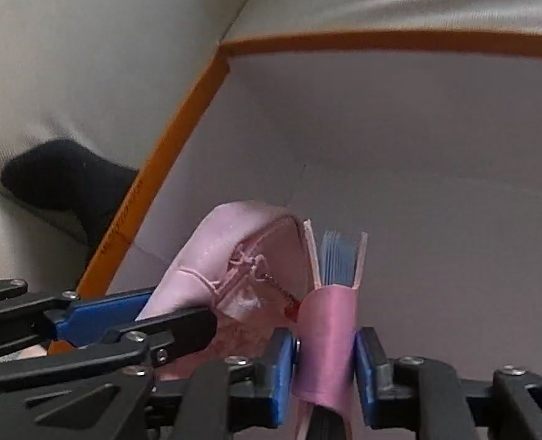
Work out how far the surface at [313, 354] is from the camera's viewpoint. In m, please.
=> 0.129 m
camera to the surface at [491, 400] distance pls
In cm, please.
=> 8.2 cm
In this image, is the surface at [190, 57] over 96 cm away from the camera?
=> no
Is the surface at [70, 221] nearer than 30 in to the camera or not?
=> yes
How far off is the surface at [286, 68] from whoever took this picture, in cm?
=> 24.1 cm
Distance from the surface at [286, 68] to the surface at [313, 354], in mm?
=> 164 mm
